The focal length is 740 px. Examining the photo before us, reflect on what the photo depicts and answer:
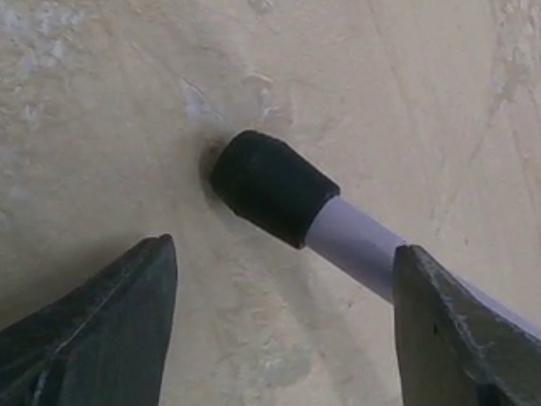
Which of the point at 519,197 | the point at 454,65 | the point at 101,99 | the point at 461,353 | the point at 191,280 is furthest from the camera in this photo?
the point at 519,197

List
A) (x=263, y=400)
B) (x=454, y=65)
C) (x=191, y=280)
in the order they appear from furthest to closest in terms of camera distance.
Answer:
(x=454, y=65)
(x=263, y=400)
(x=191, y=280)

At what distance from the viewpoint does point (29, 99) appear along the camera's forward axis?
13.9 cm

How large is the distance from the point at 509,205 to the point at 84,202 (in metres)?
0.200

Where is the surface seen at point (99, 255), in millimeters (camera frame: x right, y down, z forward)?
(-34, 10, 153)

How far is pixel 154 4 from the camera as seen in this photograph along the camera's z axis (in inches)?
6.25

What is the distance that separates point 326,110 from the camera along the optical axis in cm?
20.5

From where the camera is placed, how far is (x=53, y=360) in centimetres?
8.8

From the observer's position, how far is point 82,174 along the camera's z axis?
149 millimetres

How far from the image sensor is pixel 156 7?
159mm

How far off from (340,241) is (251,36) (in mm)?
56

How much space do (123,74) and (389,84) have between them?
0.101 m

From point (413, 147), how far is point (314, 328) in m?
0.072

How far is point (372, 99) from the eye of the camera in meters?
0.222

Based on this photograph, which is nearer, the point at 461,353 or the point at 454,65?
the point at 461,353

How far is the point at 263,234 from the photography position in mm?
189

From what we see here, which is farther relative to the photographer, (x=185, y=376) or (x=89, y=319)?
(x=185, y=376)

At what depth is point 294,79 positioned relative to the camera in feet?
0.637

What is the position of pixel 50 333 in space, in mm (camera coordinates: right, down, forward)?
(-28, 16, 98)

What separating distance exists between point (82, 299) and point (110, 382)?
0.56 inches

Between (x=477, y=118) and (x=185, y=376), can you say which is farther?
(x=477, y=118)

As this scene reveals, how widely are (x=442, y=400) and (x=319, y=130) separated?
12.0 cm

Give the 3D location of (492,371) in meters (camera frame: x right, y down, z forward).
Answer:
(0.025, 0.019, 0.083)
